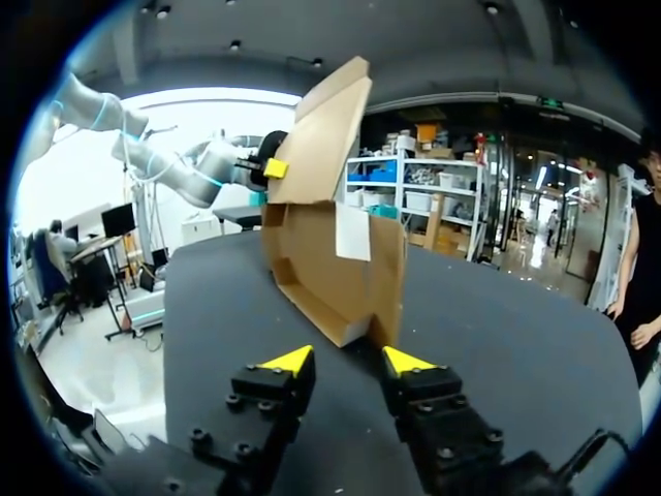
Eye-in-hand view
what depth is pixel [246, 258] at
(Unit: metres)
0.503
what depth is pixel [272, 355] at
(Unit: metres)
0.208
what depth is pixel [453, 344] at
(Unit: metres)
0.229
